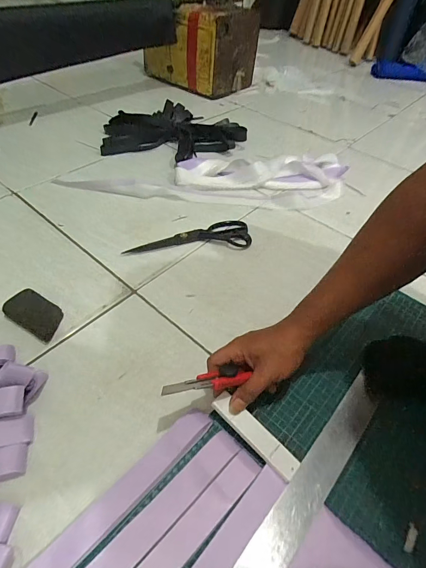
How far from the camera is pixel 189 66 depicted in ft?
3.53

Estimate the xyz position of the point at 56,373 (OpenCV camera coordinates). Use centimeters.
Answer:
(-20.4, 11.6, 43.0)

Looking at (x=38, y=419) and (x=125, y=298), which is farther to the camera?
(x=125, y=298)

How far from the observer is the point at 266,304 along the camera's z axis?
539 millimetres

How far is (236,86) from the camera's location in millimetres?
1184

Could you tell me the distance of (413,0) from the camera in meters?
1.78

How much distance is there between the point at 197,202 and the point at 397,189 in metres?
0.45

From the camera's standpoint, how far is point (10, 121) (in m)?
0.89

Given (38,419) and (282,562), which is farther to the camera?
(38,419)

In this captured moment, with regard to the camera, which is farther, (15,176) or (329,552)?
(15,176)

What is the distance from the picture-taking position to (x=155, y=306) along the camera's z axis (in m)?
0.52

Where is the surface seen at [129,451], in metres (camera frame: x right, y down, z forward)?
(-0.096, 0.192, 0.378)

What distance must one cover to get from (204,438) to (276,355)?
0.13 meters

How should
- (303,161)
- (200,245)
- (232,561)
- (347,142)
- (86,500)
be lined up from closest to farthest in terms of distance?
(232,561)
(86,500)
(200,245)
(303,161)
(347,142)

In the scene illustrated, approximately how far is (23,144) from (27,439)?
72.5cm

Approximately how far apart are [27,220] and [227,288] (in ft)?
1.36

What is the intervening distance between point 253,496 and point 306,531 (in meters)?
0.06

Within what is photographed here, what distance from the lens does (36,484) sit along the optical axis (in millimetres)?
349

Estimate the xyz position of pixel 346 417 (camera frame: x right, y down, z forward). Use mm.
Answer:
(170, 170, 419)

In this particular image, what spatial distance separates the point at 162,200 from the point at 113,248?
0.555ft

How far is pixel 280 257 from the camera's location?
61.9 centimetres

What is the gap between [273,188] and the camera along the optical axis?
2.523 ft

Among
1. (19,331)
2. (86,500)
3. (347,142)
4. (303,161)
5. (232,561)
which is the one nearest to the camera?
(232,561)
